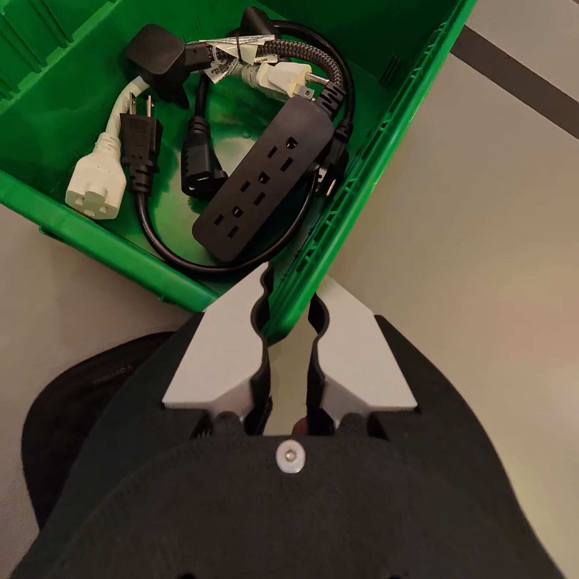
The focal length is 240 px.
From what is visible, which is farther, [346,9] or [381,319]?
[346,9]

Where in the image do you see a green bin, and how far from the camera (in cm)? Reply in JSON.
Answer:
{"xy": [369, 175], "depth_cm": 11.3}

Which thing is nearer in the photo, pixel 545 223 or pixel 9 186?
pixel 9 186

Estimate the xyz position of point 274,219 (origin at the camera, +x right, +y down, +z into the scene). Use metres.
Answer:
(-0.012, -0.057, 0.199)

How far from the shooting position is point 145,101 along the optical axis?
19.9 centimetres

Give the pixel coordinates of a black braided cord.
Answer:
(297, 50)

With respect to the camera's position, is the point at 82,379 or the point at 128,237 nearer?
the point at 82,379

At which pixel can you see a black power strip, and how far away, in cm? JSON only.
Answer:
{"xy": [263, 188], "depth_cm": 17.0}

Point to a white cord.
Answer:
(94, 181)

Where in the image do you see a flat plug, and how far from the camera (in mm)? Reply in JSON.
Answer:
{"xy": [155, 56], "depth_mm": 174}

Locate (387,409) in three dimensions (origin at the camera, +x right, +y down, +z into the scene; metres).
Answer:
(0.025, 0.031, 0.063)

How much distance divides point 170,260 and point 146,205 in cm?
4.6

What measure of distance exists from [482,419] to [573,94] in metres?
0.38

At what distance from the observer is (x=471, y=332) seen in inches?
8.48

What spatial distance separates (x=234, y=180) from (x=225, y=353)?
13.6 cm

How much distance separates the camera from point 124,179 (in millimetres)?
172

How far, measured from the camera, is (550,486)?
0.20m

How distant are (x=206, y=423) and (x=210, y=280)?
0.451ft

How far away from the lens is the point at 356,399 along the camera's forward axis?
0.212 ft

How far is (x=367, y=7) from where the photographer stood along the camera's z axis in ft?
0.63

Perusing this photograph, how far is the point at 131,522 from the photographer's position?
4.1cm

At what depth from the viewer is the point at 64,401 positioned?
152 mm
